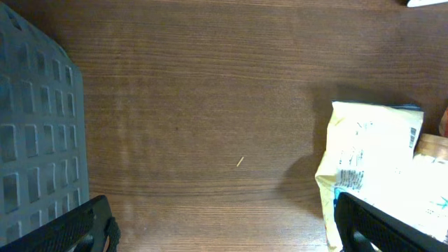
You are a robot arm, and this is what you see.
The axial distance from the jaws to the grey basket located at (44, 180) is 0.09 metres.
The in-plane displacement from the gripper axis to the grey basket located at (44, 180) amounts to 0.16 metres to the left and 0.06 metres down.
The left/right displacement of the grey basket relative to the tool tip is 0.16 metres to the left.
